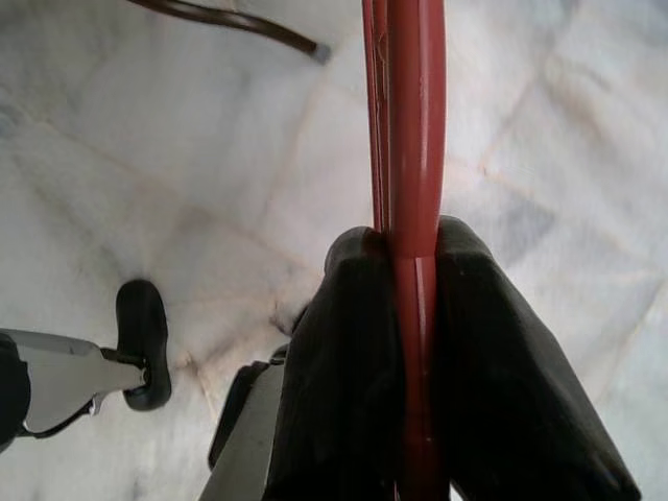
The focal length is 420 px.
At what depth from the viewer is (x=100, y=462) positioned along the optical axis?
61.3 centimetres

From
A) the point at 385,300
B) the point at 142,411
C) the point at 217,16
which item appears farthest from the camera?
the point at 142,411

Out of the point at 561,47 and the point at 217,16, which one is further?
the point at 561,47

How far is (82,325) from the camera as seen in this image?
2.026 feet

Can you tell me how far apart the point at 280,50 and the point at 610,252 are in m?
0.564

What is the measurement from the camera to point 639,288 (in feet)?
1.980

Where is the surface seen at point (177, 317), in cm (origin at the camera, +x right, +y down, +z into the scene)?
(-23.3, 10.1, 61.3)

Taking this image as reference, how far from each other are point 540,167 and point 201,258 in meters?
0.511

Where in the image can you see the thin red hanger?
(408, 125)

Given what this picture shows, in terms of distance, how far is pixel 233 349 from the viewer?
609 mm

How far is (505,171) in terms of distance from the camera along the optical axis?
610 millimetres

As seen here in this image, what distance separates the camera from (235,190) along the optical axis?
0.614 m

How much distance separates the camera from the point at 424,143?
0.217 feet

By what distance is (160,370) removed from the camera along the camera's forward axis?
0.586 metres

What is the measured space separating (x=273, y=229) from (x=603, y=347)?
1.660 ft

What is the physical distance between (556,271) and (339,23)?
48.2 centimetres

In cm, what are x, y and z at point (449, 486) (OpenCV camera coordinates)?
(1.7, 3.7, 6.4)

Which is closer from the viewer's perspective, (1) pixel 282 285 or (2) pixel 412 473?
(2) pixel 412 473
